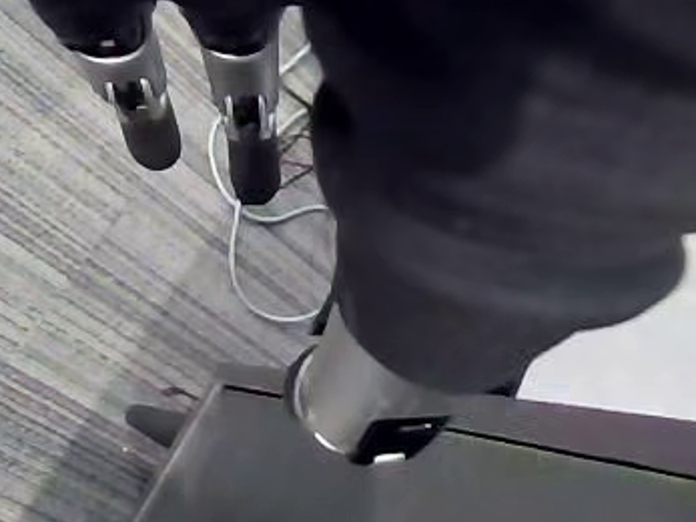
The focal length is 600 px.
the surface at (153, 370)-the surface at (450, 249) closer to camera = The surface at (450, 249)
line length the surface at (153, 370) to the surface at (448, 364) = 23.2 in
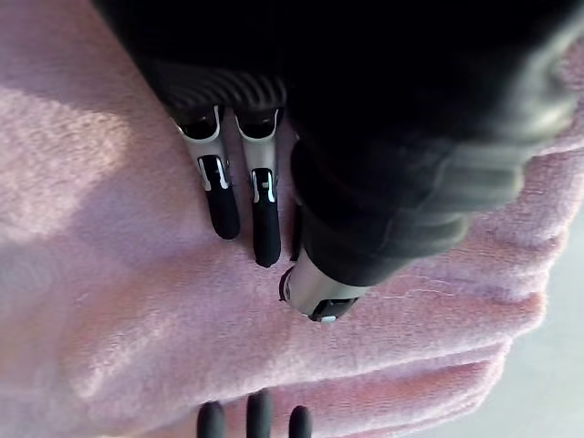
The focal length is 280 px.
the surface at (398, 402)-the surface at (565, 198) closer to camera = The surface at (565, 198)
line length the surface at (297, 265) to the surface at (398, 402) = 4.2 in
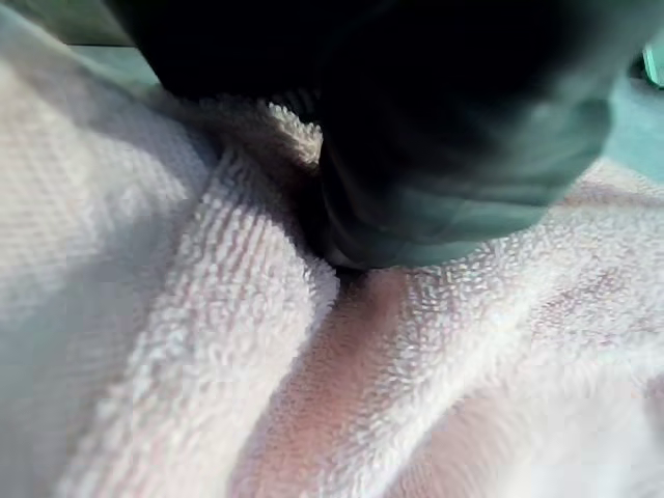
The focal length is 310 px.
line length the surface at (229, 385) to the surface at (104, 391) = 1.1 in
